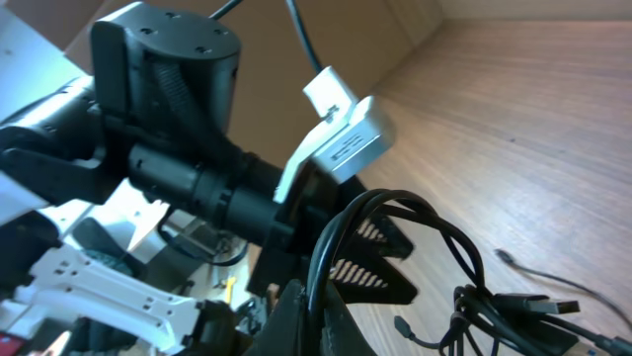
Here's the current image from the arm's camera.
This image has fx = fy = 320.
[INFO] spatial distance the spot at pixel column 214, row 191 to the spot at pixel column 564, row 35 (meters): 0.652
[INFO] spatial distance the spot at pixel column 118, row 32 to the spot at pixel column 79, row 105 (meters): 0.072
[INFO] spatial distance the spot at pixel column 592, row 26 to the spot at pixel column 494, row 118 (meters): 0.210
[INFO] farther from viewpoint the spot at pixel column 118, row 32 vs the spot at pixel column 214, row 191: spot at pixel column 214, row 191
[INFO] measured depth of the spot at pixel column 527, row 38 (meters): 0.601
